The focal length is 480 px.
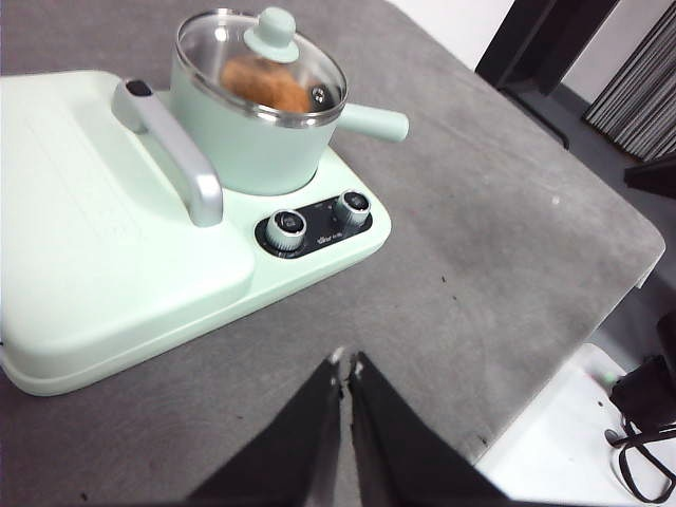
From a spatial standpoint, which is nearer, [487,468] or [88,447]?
[88,447]

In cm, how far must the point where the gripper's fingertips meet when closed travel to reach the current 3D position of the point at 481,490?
5.8

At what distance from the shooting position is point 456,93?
2.969ft

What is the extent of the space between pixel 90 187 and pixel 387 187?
0.378 metres

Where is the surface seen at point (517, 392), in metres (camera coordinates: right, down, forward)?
(0.174, 0.141, 0.490)

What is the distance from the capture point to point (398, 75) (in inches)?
33.87

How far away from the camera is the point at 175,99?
0.415m

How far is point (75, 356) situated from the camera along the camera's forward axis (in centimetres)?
28.3

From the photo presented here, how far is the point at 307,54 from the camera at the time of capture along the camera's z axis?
45.1 centimetres

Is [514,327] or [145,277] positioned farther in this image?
[514,327]

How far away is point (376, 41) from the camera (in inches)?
36.25

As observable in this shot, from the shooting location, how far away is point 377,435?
82mm

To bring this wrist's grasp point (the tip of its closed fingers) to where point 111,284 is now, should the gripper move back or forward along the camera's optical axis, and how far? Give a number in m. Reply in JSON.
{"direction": "forward", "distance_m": 0.182}

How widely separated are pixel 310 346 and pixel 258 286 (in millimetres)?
85

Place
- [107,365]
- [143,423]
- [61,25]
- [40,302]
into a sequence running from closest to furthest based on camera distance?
[40,302], [107,365], [143,423], [61,25]

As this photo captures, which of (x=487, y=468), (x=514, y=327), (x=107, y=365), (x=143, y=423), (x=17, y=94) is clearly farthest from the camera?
(x=514, y=327)

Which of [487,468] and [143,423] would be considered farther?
[487,468]

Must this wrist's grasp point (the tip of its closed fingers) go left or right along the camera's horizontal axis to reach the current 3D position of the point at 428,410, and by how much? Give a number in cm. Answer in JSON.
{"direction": "right", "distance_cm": 7.4}

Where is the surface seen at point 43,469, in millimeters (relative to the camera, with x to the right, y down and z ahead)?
(-193, 138, 306)

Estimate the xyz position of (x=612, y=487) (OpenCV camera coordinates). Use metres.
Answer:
(0.259, 0.228, 0.469)

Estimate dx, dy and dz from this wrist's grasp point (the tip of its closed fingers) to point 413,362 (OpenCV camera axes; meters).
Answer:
(0.065, 0.076, 0.344)

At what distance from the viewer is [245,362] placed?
1.320 ft

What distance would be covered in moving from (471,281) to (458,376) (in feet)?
0.456

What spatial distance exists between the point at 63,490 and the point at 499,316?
1.450 feet

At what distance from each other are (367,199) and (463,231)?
0.210 meters

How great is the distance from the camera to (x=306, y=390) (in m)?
0.100

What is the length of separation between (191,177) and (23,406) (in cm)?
19.1
